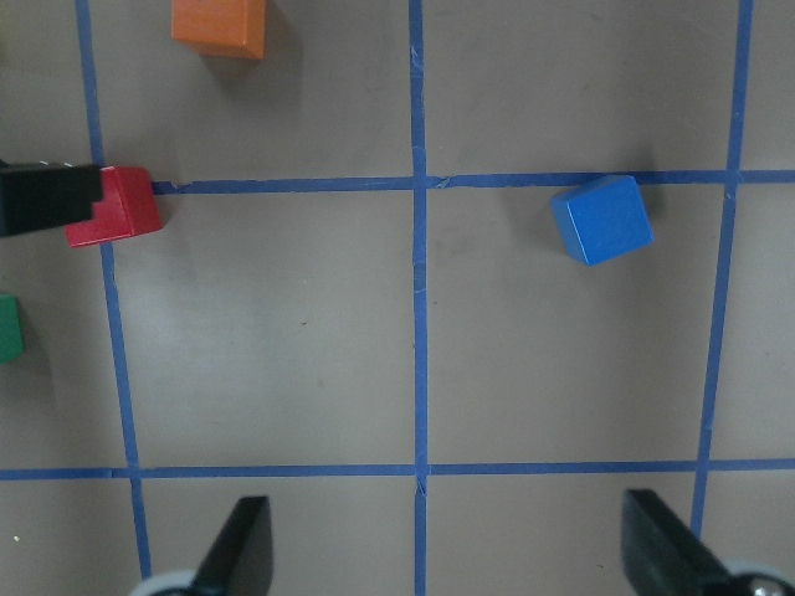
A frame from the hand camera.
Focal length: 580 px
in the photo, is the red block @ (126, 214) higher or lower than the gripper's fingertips higher
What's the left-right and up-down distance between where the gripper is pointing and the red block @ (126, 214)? left: 7.9 inches, up: 3.6 inches
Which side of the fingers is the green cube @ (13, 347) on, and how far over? left: 12.6 inches
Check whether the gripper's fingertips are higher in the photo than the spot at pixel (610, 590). yes
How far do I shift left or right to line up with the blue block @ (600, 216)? right: 4.8 inches
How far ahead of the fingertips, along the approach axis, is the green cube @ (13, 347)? 11.4 inches
